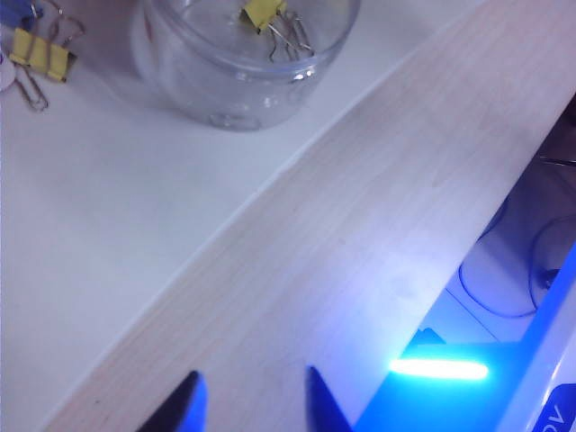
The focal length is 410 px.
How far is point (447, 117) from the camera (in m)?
0.361
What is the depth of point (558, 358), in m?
0.329
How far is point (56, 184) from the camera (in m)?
0.200
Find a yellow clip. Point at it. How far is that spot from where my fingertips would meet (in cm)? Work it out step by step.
Where the fingertips would meet: at (255, 380), depth ≈ 9.5 cm
Yellow clip: at (63, 58), depth ≈ 20.4 cm
Ahead = object depth - fingertip depth = 20.4 - 9.5 = 10.9 cm
Right of the fingertips ≈ -10.6 cm
Down from the fingertips ≈ -11.7 cm
Straight-line distance = sqrt(ahead^2 + right^2 + down^2) = sqrt(10.9^2 + (-10.6)^2 + (-11.7)^2) = 19.2 cm
